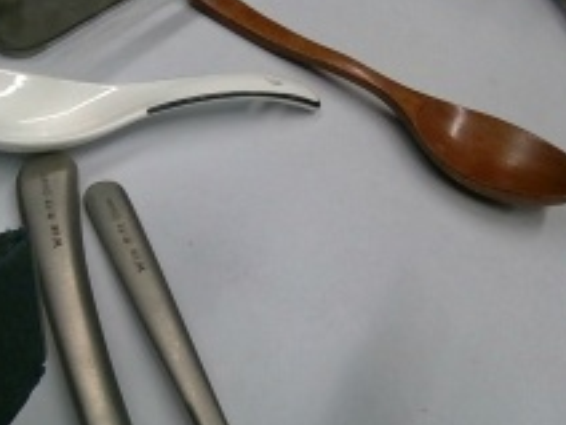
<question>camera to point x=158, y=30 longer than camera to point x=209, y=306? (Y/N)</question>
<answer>Y</answer>
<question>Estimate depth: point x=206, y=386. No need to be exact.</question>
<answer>15 centimetres</answer>
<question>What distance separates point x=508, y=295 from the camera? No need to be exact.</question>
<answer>19 centimetres</answer>
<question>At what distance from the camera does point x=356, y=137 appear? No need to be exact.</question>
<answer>22 centimetres</answer>
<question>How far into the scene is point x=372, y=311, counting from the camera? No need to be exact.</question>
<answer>17 centimetres</answer>
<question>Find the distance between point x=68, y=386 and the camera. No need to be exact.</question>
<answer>14 centimetres</answer>
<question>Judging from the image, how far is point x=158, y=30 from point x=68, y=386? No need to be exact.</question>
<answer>16 centimetres</answer>
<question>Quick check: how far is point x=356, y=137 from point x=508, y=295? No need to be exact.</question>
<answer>8 centimetres</answer>
